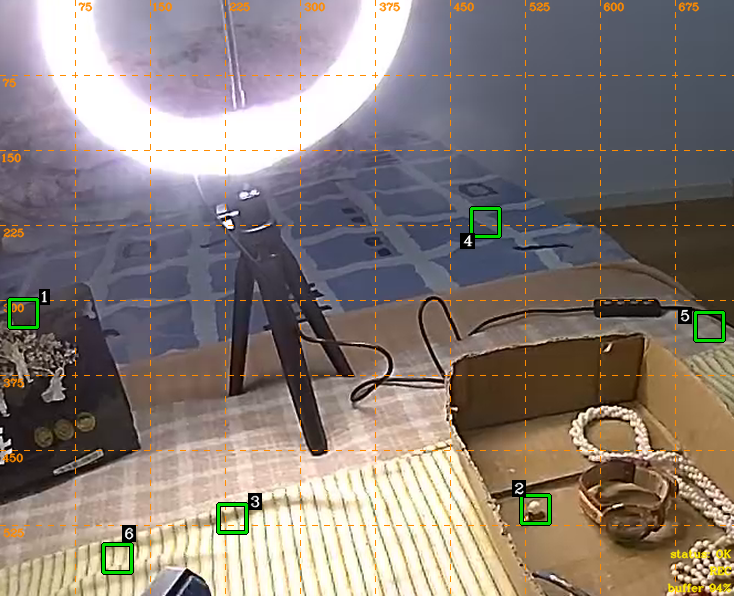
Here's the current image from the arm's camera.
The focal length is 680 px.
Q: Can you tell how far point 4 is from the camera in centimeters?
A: 102.0 centimetres
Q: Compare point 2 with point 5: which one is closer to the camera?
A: point 2
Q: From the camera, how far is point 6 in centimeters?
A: 42.3 centimetres
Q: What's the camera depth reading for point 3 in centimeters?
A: 44.7 centimetres
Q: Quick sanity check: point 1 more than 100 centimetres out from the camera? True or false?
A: false
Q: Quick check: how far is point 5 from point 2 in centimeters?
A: 32.8 centimetres
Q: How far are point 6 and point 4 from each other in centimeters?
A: 75.1 centimetres
